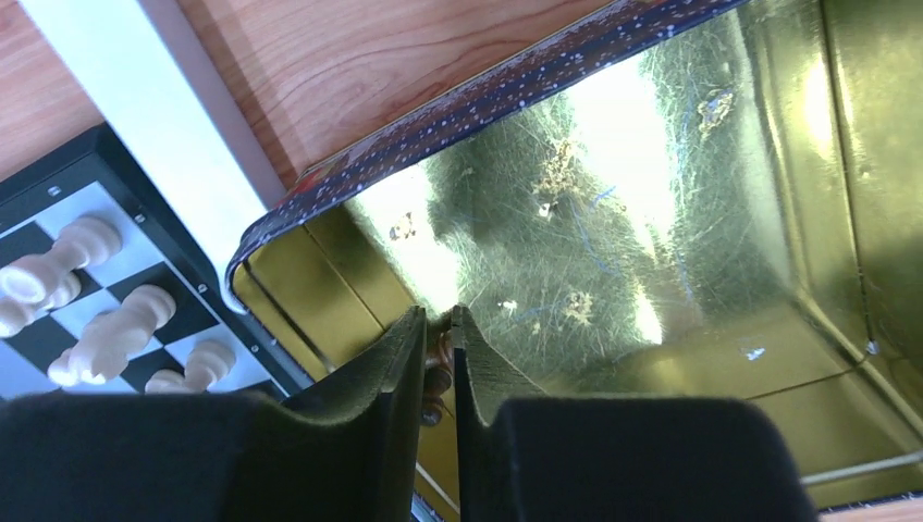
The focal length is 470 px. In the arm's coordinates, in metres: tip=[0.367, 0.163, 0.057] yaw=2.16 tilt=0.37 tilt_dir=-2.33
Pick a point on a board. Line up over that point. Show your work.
Board: at (85, 182)
Spot straight below the gripper: (448, 270)
Error right in the picture ≈ -0.116 m
Error up in the picture ≈ 0.039 m
Picture right, in the arm's axes = (cos(yaw), sin(yaw)) = (cos(2.16), sin(2.16)) = (-0.556, 0.831)
Picture up, in the arm's axes = (-sin(yaw), cos(yaw)) = (-0.831, -0.556)
Move = error right · picture right + error up · picture up = -0.116 · (-0.556, 0.831) + 0.039 · (-0.831, -0.556) = (0.032, -0.118) m
Goal = tip + move = (0.367, 0.163) + (0.032, -0.118) = (0.399, 0.045) m
Distance to move = √(0.032² + (-0.118)²) = 0.122 m
Lined up already (within 0.02 m)? 0.122 ≥ 0.02, so no
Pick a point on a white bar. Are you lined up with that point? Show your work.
White bar: at (126, 44)
Spot straight below the gripper: (448, 270)
Error right in the picture ≈ -0.084 m
Error up in the picture ≈ 0.080 m
Picture right, in the arm's axes = (cos(yaw), sin(yaw)) = (cos(2.16), sin(2.16)) = (-0.556, 0.831)
Picture up, in the arm's axes = (-sin(yaw), cos(yaw)) = (-0.831, -0.556)
Move = error right · picture right + error up · picture up = -0.084 · (-0.556, 0.831) + 0.080 · (-0.831, -0.556) = (-0.020, -0.114) m
Goal = tip + move = (0.367, 0.163) + (-0.020, -0.114) = (0.347, 0.049) m
Distance to move = √((-0.020)² + (-0.114)²) = 0.116 m
Lined up (within 0.02 m)? 0.116 ≥ 0.02, so no
